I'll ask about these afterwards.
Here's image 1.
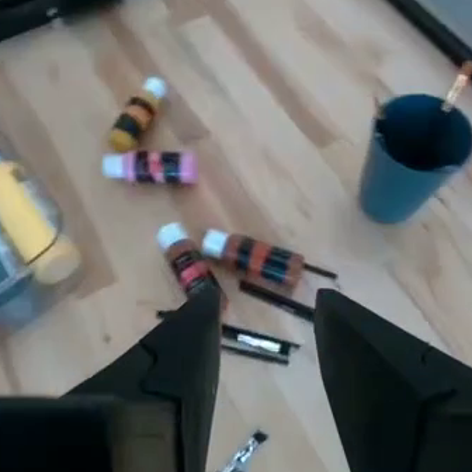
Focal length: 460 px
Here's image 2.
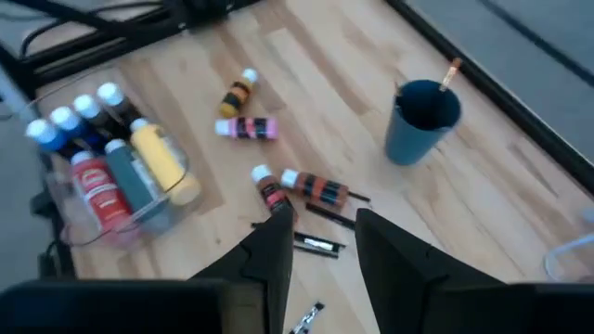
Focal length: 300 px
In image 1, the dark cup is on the right.
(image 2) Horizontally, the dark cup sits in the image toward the right.
